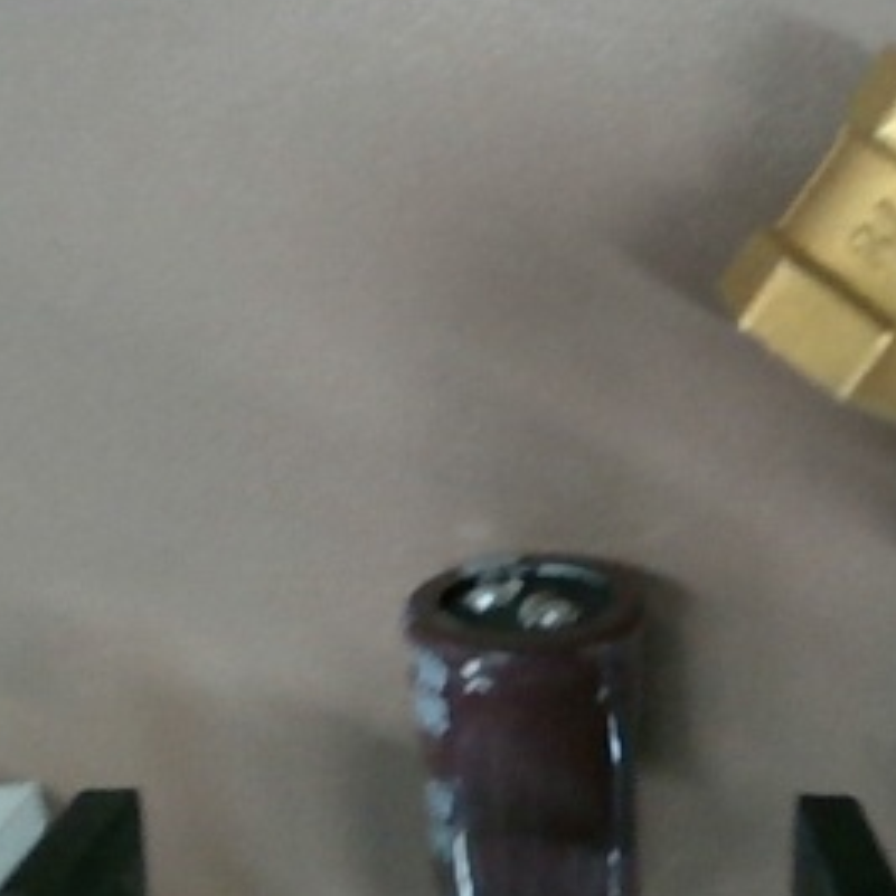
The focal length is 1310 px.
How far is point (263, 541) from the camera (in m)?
0.178
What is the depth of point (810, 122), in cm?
15.4
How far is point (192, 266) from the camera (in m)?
0.170
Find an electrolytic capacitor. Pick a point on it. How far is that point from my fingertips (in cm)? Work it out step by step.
Where the fingertips would meet: at (465, 882), depth ≈ 16.4 cm
Electrolytic capacitor: at (538, 830), depth ≈ 15.3 cm
Forward = object depth − fingertip depth = 15.3 − 16.4 = -1.1 cm
Right of the fingertips ≈ 0.9 cm
Down from the fingertips ≈ -1.0 cm
Distance = √(forward² + right² + down²) = √((-1.1)² + 0.9² + (-1.0)²) = 1.7 cm
